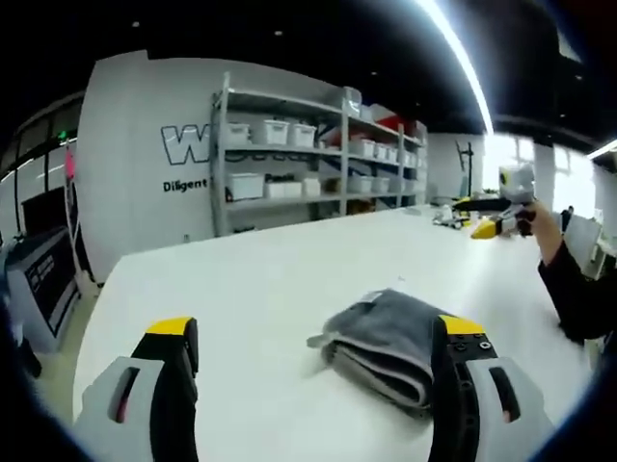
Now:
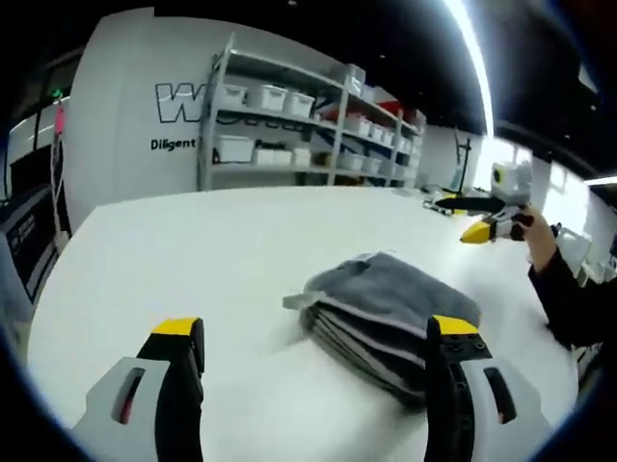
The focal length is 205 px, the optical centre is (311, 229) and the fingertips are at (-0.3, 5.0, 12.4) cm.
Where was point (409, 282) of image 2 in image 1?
[408, 314]
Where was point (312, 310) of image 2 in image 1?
[331, 347]
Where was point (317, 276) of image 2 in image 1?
[333, 318]
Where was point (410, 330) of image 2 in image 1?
[404, 357]
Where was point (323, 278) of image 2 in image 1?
[338, 319]
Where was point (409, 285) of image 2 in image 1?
[408, 316]
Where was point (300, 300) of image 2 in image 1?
[321, 340]
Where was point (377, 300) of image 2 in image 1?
[381, 334]
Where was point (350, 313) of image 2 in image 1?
[360, 347]
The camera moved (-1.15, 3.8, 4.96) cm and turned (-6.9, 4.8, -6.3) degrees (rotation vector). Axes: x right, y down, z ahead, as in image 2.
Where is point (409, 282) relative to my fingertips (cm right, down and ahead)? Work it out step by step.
Same point in image 1: (408, 314)
Lens distortion: too large to triangulate
Depth by eye ≈ 21.7 cm
Right of the camera ≈ 11.5 cm
Down from the camera ≈ 6.3 cm
From the fingertips = (right, down, depth) - fingertips = (11.5, 6.3, 21.7) - (-0.3, 5.0, 12.4) = (11.8, 1.3, 9.3) cm
If I closed now, would that point be between the fingertips? no
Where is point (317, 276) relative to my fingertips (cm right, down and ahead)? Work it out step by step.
Same point in image 1: (333, 318)
Lens distortion: too large to triangulate
Depth by eye ≈ 24.4 cm
Right of the camera = (x - centre x) * depth / focal length = (317 - 311) * 24.4 / 205 = 0.7 cm
Down from the camera = (y - centre y) * depth / focal length = (276 - 229) * 24.4 / 205 = 5.6 cm
From the fingertips = (right, down, depth) - fingertips = (0.7, 5.6, 24.4) - (-0.3, 5.0, 12.4) = (1.0, 0.6, 12.0) cm
If I closed now, would that point be between the fingertips? no
